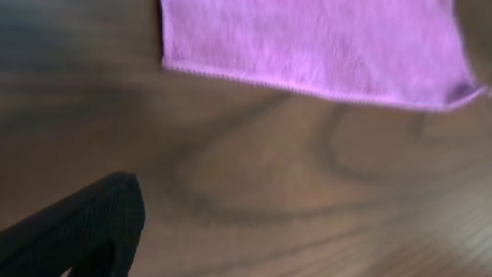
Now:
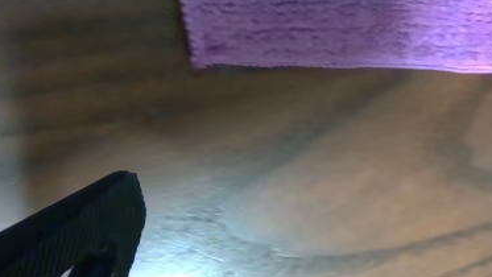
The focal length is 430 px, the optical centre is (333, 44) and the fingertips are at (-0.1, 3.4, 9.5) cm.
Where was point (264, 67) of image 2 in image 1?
[204, 74]
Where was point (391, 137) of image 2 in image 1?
[283, 134]
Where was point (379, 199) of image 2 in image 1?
[278, 175]
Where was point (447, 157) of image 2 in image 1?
[320, 154]
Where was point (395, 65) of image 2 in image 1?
[283, 84]
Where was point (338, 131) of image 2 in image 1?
[249, 123]
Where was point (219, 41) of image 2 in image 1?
[180, 52]
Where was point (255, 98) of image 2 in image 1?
[199, 92]
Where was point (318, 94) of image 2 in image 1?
[235, 99]
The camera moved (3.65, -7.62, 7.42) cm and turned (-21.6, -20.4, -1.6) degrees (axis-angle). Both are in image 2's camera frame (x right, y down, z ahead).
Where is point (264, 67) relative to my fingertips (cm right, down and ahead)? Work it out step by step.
Same point in image 1: (204, 74)
Lens distortion: small
With the camera's turn undone = (204, 74) rotated by (21.6, 20.4, 1.6) degrees = (362, -94)
Shift in y = -94 - 67 = -161 px
Pixels from centre = -94 - 44 = -138 px
Depth = (focal length * move down - pixels from centre * move ahead) / shift = (430 * (-7.62) - (-138) * 7.42) / (-161) = (-3276.6 - (-1023.96)) / (-161) = -2252.64 / (-161) = 14.0 cm
Right of the camera = (x - centre x) * depth / focal length = (264 - 333) * 14.0 / 430 = -2.2 cm
Down from the camera = (y - centre y) * depth / focal length = (67 - 44) * 14.0 / 430 = 0.7 cm
From the fingertips = (right, down, depth) - fingertips = (-2.2, 0.7, 14.0) - (-0.1, 3.4, 9.5) = (-2.1, -2.7, 4.5) cm
Between the fingers? no
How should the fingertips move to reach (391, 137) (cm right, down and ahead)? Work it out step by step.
Same point in image 1: (283, 134)
Lens distortion: small
With the camera's turn undone = (283, 134) rotated by (21.6, 20.4, 1.6) degrees = (440, -31)
Shift in y = -31 - 137 = -168 px
Pixels from centre = -31 - 44 = -75 px
Depth = (focal length * move down - pixels from centre * move ahead) / shift = (430 * (-7.62) - (-75) * 7.42) / (-168) = (-3276.6 - (-556.5)) / (-168) = -2720.1 / (-168) = 16.2 cm
Right of the camera = (x - centre x) * depth / focal length = (391 - 333) * 16.2 / 430 = 2.2 cm
Down from the camera = (y - centre y) * depth / focal length = (137 - 44) * 16.2 / 430 = 3.5 cm
From the fingertips = (right, down, depth) - fingertips = (2.2, 3.5, 16.2) - (-0.1, 3.4, 9.5) = (2.3, 0.1, 6.7) cm
Between the fingers? no
